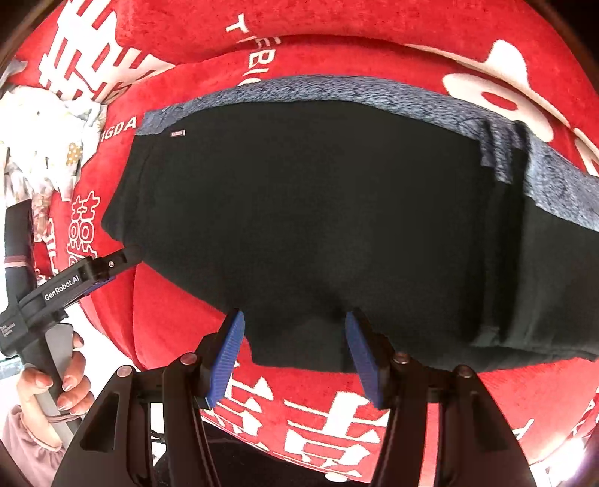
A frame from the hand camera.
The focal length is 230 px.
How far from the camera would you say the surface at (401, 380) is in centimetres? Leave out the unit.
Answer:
6.7
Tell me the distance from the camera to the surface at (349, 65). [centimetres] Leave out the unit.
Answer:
15.8
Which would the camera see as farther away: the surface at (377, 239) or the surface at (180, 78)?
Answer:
surface at (180, 78)
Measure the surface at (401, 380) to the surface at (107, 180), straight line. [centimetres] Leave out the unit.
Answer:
44.5
